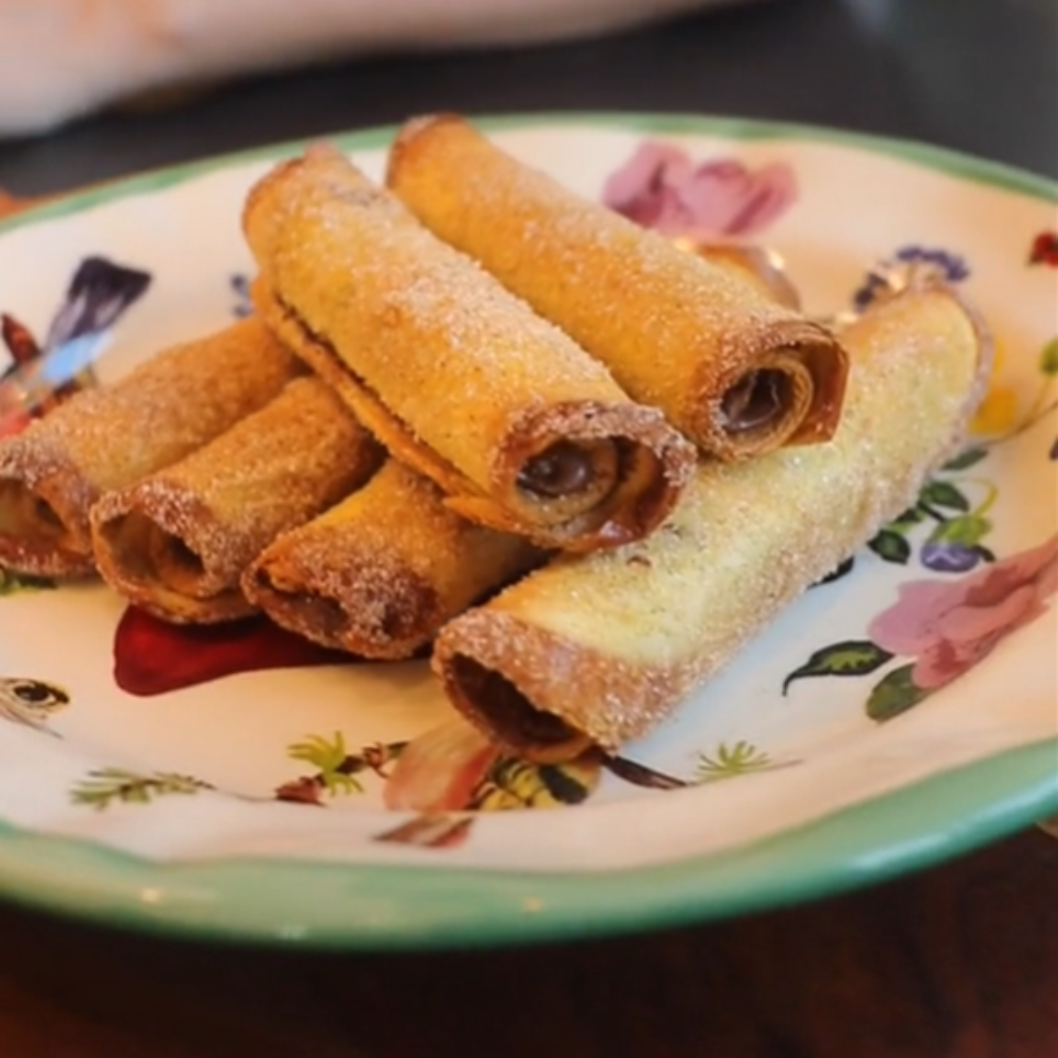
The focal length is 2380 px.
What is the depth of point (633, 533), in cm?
38.5
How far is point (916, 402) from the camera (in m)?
0.43
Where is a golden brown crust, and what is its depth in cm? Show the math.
Pixel: (720, 552)
Edges: (482, 727), (990, 341)
Apparent size = sqrt((990 - 482)^2 + (727 - 341)^2) = 638 px
True size: about 10.5 cm
Distance from the camera = focal length * true size / apparent size = 2380 * 10.5 / 638 = 39.2 cm
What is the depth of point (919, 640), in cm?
40.0
